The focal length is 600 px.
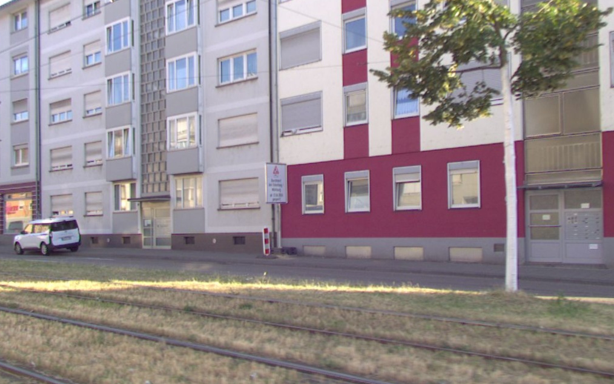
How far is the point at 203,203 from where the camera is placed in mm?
28081

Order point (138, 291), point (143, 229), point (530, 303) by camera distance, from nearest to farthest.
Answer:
point (530, 303) < point (138, 291) < point (143, 229)

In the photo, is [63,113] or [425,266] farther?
[63,113]

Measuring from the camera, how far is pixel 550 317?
760 centimetres

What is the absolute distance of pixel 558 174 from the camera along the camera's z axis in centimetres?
1838

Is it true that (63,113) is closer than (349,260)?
No

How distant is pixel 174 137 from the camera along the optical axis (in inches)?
1142

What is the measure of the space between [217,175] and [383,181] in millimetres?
8847

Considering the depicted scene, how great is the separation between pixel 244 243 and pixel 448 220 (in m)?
9.77

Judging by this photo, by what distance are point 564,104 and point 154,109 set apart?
788 inches

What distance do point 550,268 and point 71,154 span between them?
2764 centimetres

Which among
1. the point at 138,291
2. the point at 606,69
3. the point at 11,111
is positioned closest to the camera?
the point at 138,291

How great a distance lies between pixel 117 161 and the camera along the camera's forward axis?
1247 inches

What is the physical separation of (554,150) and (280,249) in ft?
34.8

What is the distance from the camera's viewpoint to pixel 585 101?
77.8 feet

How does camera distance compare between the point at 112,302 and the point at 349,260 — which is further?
the point at 349,260

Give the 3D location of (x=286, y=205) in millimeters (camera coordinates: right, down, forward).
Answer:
(-863, 520, 24854)

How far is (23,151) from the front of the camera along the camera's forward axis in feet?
128

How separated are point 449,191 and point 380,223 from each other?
2.95 metres

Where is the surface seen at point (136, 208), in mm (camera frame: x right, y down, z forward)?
(-9430, 900, 33129)

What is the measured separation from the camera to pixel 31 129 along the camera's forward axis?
1489 inches

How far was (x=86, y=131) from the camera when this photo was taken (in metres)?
34.1

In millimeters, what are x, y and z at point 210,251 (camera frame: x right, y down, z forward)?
(-4489, 2680, 27734)
